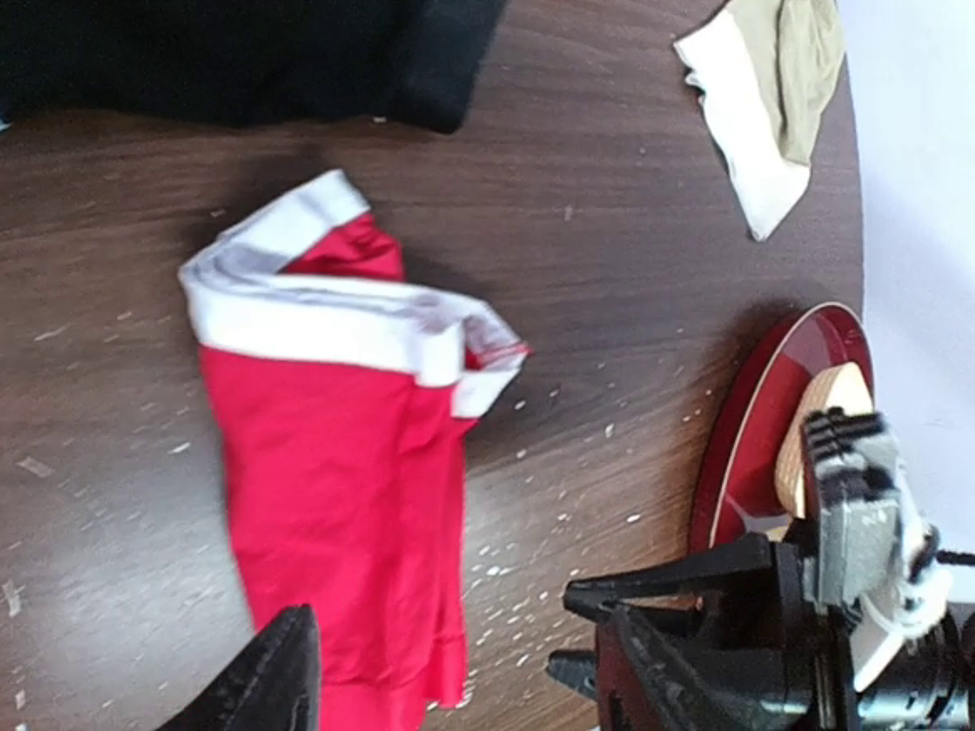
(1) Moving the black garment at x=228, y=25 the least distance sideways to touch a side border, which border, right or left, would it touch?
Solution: Left.
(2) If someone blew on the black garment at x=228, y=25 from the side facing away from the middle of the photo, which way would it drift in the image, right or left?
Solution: Right.
